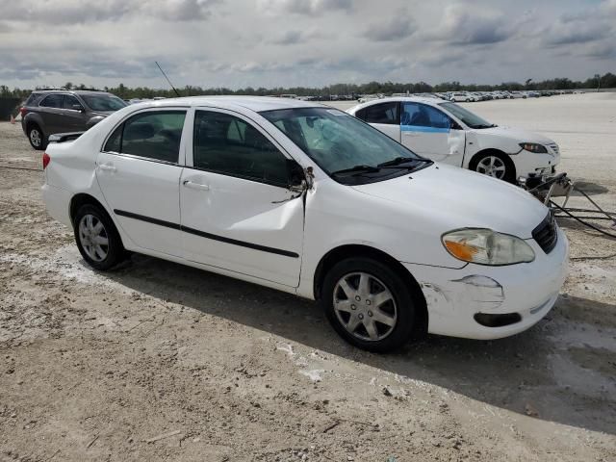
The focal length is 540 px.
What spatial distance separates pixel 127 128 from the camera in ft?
15.7

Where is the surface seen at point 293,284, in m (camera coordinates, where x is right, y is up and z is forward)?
(-0.11, -0.38, 3.85)

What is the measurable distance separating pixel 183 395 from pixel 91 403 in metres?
0.52

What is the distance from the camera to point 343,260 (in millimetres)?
3559

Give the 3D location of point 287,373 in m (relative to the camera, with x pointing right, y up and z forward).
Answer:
(-0.13, -0.92, 3.45)

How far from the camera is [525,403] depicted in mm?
3125

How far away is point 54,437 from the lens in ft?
9.38

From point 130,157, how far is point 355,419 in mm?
2985

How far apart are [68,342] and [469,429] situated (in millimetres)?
2789

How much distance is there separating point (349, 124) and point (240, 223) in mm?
1357

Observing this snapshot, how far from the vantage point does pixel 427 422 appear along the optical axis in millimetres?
2971

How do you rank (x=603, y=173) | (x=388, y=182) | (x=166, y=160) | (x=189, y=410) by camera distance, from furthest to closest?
(x=603, y=173)
(x=166, y=160)
(x=388, y=182)
(x=189, y=410)

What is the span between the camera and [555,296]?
11.9 ft

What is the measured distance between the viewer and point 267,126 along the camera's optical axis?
12.9 ft

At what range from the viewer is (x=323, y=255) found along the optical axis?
142 inches

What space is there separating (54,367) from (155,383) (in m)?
0.76

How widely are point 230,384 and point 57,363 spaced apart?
1.23 metres

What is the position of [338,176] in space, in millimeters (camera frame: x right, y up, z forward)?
(208, 374, 3697)

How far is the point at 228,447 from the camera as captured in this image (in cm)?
277

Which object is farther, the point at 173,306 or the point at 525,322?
the point at 173,306

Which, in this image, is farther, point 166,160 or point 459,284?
point 166,160

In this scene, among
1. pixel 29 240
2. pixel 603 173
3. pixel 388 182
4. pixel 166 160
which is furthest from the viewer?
pixel 603 173

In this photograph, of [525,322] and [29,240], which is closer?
[525,322]
